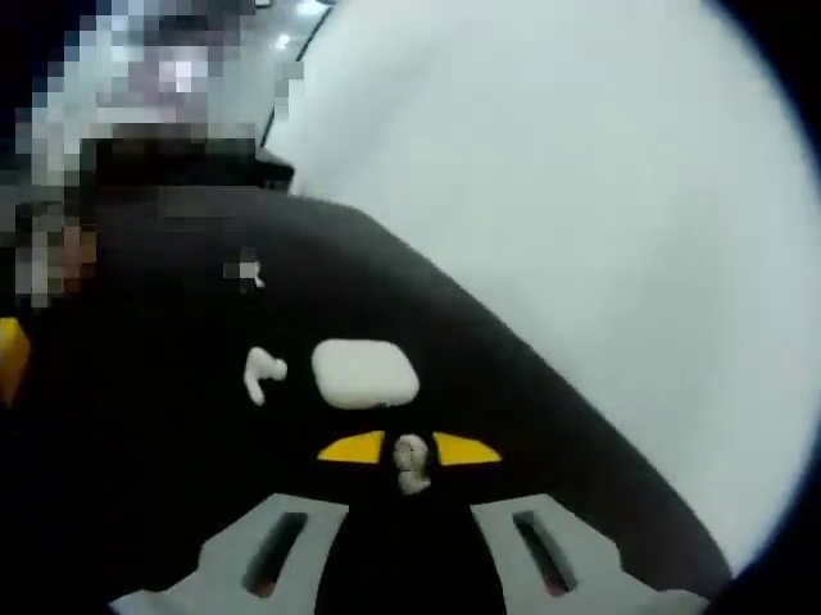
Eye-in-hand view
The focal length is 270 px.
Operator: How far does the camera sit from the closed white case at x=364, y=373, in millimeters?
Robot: 139
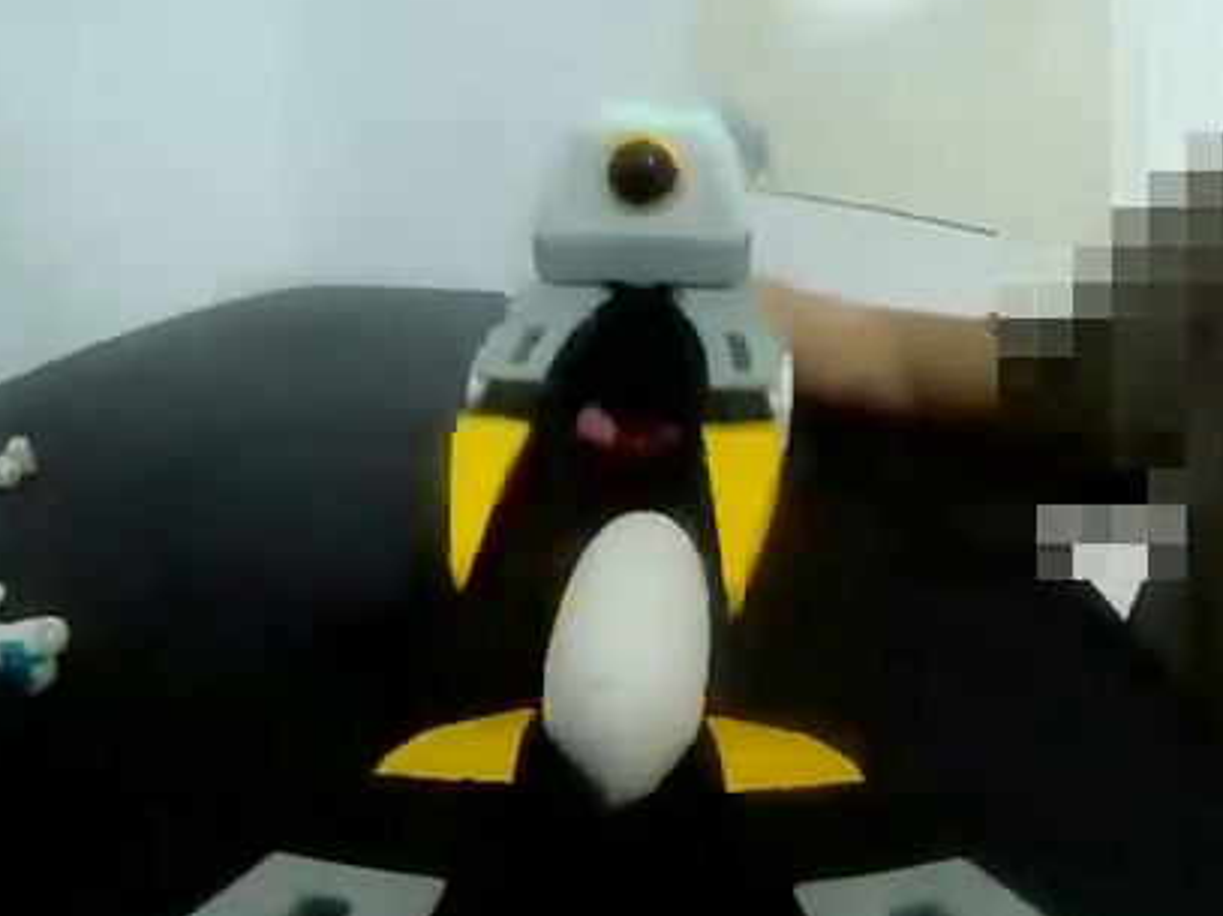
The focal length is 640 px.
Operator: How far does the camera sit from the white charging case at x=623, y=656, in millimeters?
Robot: 96
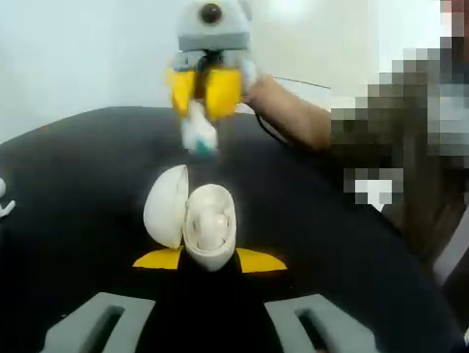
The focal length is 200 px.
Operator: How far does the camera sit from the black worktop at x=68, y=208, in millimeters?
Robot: 145
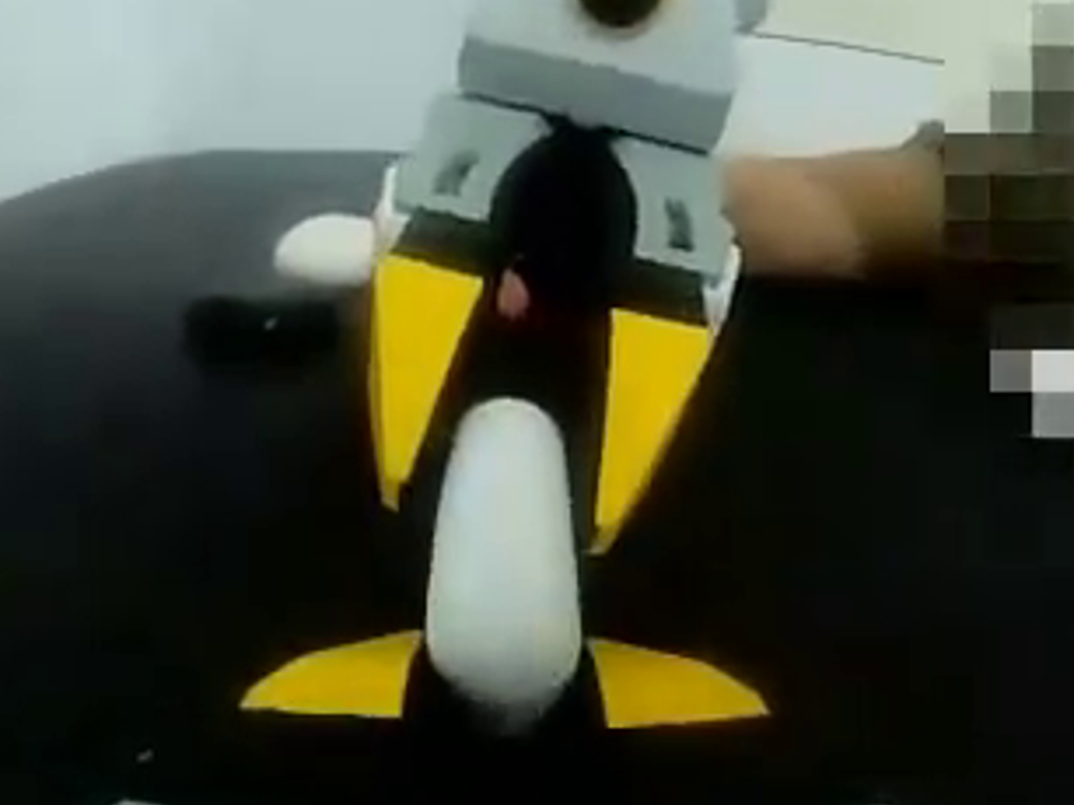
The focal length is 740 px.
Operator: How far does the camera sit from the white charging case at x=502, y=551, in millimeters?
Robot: 102
